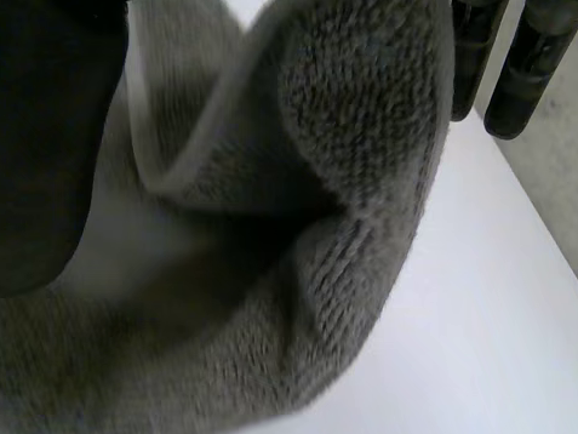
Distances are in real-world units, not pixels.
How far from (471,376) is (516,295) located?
15.3cm

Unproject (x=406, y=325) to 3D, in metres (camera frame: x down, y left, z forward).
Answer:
(0.065, -0.071, 0.283)

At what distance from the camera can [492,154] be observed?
1.862 feet

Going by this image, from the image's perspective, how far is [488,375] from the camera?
0.324m

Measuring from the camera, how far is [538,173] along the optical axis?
0.575 m

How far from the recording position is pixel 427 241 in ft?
1.178

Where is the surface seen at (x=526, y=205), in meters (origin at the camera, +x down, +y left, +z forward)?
(-0.014, -0.289, 0.567)

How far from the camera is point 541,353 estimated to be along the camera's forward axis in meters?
0.402

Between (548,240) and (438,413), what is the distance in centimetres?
39.0

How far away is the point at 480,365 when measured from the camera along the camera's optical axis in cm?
32.3

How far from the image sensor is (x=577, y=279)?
1.873 feet

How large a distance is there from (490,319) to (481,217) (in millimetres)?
126

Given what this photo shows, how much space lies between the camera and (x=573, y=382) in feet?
1.366

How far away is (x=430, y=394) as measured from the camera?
0.266 metres

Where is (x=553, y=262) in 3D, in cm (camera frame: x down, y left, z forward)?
(5.3, -30.8, 53.9)

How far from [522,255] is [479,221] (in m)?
0.078

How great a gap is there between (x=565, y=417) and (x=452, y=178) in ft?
0.750

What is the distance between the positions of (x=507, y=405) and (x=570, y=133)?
368mm
